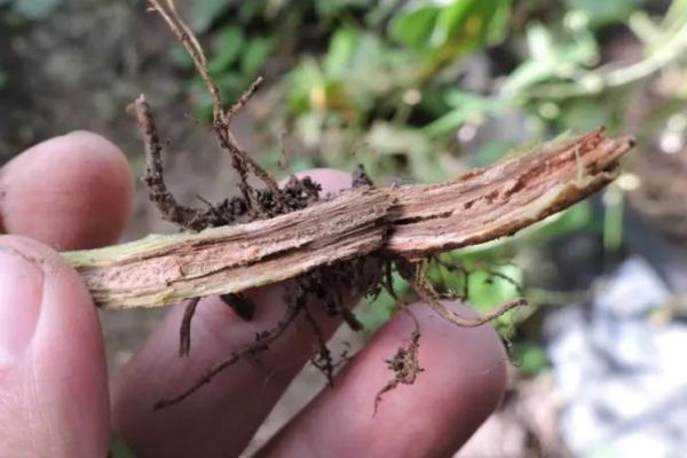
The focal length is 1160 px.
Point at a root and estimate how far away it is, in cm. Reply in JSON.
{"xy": [238, 355], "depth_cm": 17.8}
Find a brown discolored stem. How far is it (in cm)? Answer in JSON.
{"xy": [353, 226], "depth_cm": 16.4}
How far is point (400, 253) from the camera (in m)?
0.166
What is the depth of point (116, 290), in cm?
16.8
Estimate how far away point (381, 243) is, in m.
0.166
